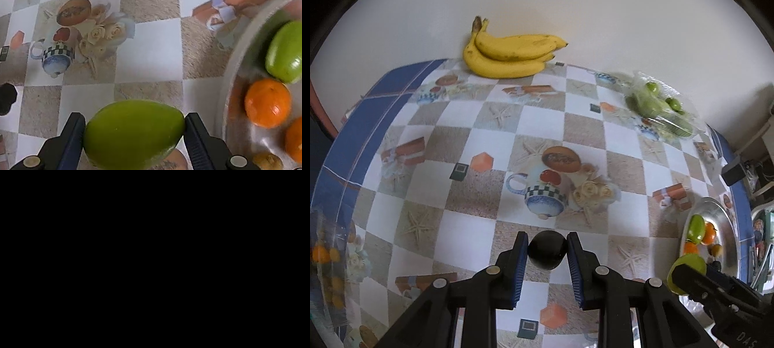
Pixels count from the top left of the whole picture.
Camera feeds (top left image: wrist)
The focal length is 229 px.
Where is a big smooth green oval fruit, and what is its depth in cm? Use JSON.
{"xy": [133, 141], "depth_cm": 9.9}
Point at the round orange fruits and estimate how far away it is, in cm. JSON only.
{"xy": [267, 102], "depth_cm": 13.5}
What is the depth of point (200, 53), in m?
0.195
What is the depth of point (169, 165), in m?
0.174
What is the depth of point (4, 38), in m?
0.318
